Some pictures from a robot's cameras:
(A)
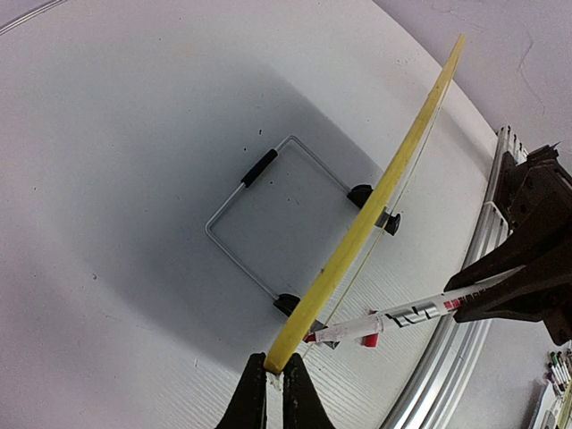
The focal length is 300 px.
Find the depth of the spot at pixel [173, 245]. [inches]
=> 10.6 inches.
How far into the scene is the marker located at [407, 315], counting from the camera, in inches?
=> 4.7 inches.
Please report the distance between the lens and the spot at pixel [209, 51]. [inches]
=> 14.1 inches.
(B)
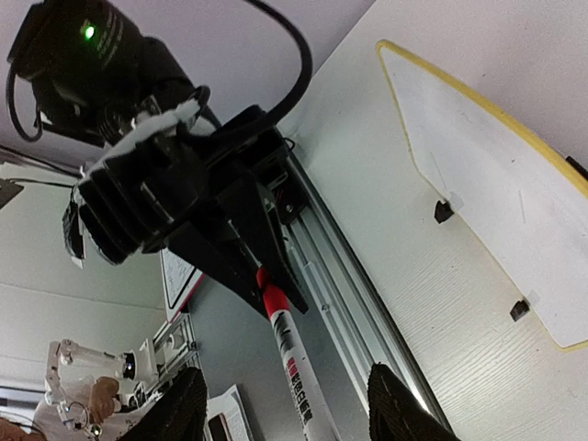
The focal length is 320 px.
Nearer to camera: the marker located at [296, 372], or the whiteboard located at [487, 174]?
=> The marker.
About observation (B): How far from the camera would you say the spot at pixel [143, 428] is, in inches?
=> 2.4 inches.
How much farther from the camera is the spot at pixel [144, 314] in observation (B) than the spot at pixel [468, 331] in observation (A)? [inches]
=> 58.0 inches.
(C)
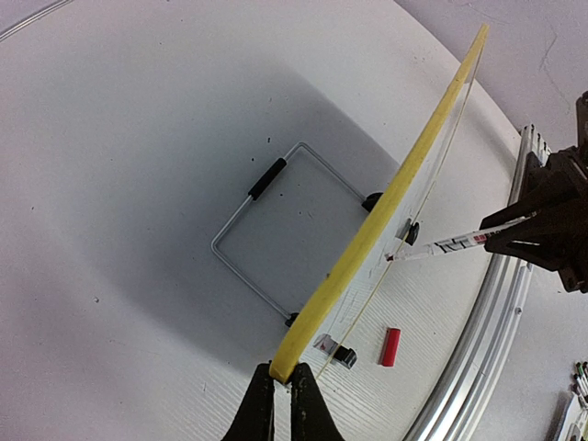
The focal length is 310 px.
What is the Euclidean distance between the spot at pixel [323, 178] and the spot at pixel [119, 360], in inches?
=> 10.6 inches.
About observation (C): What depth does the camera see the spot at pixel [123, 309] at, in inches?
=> 9.1 inches.
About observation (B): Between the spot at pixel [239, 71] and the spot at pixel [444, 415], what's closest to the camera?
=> The spot at pixel [444, 415].
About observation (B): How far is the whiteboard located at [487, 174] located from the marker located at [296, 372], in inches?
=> 8.5 inches.
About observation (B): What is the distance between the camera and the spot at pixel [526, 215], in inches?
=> 7.5 inches.
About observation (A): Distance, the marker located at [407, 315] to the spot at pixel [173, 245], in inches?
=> 8.4 inches.
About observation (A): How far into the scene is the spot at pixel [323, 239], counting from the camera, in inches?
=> 12.9 inches.
